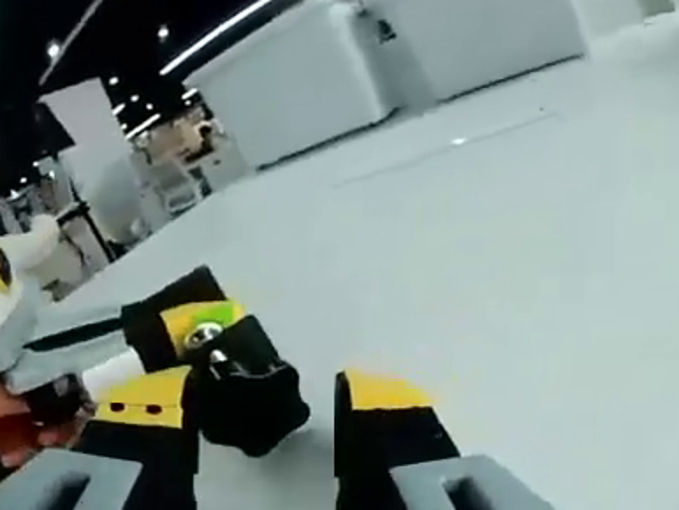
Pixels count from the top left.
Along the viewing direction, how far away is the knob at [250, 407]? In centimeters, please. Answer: 11 cm
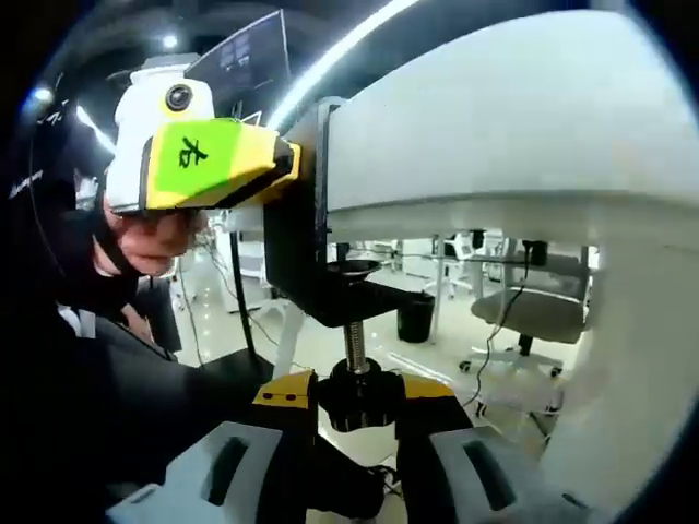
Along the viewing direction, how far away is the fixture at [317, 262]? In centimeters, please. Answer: 5 cm
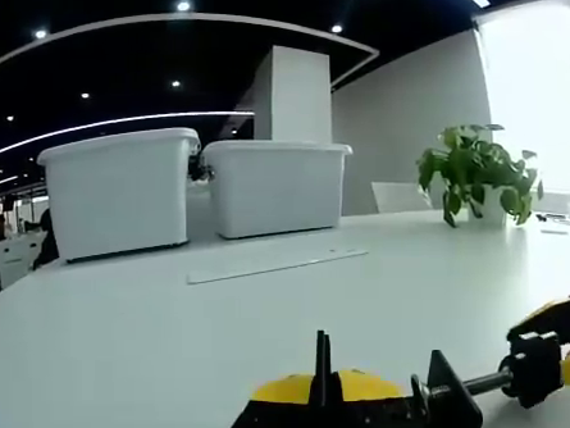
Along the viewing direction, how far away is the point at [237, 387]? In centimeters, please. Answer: 13 cm
